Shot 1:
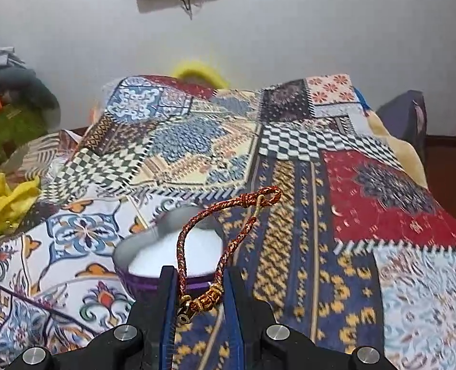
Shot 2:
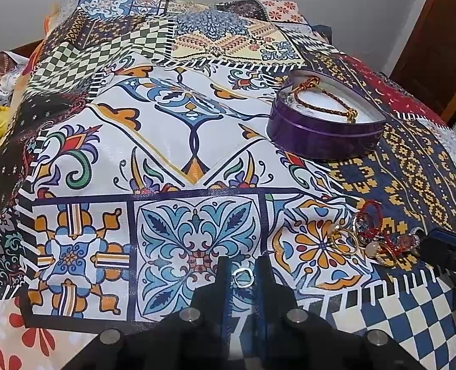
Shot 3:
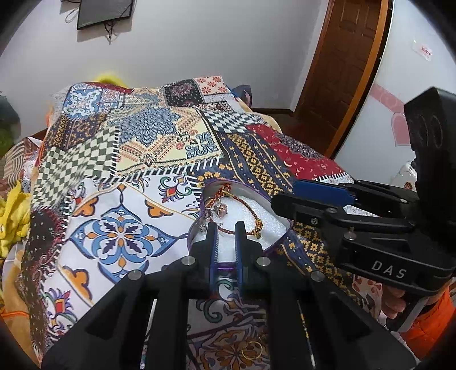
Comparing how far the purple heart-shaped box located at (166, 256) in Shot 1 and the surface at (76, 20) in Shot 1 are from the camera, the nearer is the purple heart-shaped box located at (166, 256) in Shot 1.
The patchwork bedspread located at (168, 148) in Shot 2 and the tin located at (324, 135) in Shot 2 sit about 11 centimeters from each other.
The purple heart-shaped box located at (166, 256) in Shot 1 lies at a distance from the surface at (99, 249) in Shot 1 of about 8 centimeters.
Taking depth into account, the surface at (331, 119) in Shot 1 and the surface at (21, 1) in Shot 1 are 184 centimeters apart.
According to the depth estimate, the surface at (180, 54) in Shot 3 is 105 centimeters from the camera.
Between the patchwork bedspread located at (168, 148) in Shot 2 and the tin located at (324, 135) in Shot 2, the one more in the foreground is the patchwork bedspread.
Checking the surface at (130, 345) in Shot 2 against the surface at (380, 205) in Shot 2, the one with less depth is the surface at (130, 345) in Shot 2.
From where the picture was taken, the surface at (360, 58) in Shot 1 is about 134 centimeters away.
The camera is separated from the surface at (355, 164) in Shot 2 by 20 centimeters.
